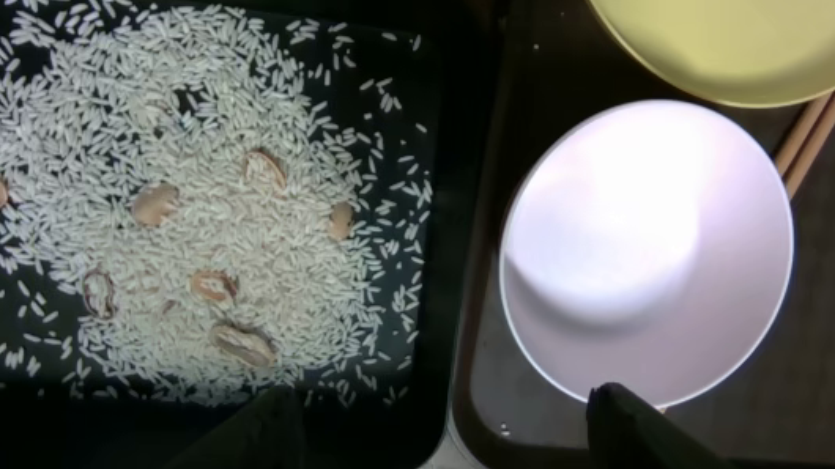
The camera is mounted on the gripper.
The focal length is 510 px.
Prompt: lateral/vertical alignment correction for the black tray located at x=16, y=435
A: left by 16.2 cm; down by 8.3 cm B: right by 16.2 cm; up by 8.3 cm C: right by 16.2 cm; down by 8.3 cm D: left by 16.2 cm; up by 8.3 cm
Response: A: left by 16.2 cm; down by 8.3 cm

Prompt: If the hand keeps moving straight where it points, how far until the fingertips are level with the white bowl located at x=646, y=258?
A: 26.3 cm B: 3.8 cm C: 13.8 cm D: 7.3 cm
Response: C: 13.8 cm

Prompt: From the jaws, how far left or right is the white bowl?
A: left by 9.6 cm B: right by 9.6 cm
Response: B: right by 9.6 cm

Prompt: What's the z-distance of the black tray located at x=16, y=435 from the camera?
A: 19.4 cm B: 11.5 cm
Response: A: 19.4 cm

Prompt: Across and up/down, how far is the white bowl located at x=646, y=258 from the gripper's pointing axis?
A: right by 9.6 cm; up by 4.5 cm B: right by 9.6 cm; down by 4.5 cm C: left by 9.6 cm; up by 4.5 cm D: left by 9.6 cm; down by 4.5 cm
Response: B: right by 9.6 cm; down by 4.5 cm

